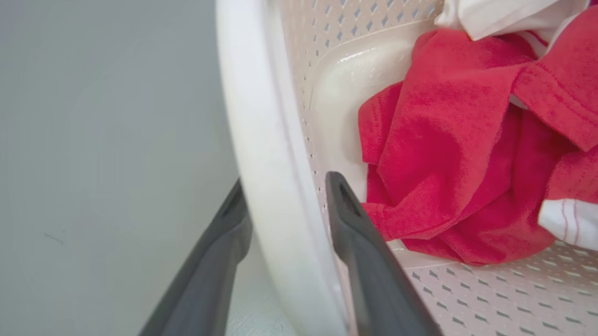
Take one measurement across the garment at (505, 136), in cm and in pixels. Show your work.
True span: about 13.0 cm
Endpoints: (488, 37), (527, 255)
Span in the image = sqrt((527 - 488)^2 + (255 - 37)^2) = 221 px
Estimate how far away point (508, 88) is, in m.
0.127
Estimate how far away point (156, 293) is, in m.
0.204
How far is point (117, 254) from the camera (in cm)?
20.5
